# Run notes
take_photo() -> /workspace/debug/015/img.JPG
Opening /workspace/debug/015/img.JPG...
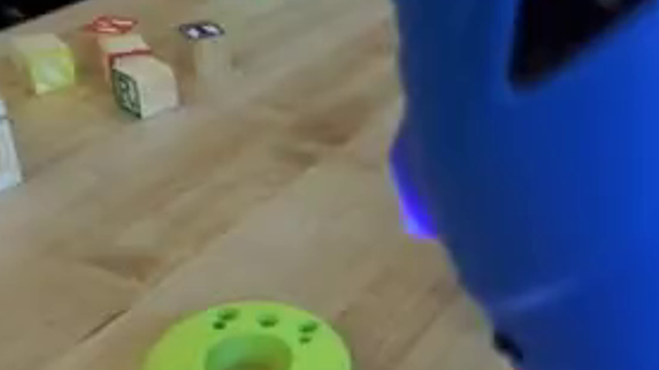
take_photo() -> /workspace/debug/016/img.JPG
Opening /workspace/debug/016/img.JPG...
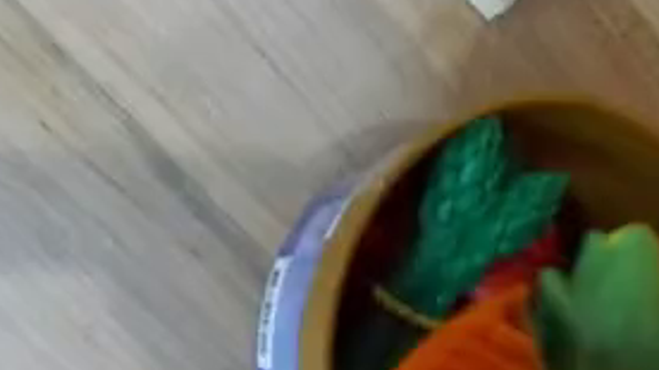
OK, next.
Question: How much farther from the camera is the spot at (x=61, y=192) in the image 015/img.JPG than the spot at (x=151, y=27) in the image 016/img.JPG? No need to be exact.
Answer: 24 cm.

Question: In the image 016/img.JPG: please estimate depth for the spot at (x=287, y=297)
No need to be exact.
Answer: Around 23 cm.

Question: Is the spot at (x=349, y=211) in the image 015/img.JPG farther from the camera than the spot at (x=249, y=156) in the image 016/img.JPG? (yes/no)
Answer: Yes.

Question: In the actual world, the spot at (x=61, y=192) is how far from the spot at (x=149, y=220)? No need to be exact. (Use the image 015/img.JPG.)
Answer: Around 6 cm.

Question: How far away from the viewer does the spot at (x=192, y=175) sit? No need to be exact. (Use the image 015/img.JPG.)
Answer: Around 55 cm.

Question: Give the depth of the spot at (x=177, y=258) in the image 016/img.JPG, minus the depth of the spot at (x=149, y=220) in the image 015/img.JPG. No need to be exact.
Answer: -23 cm.

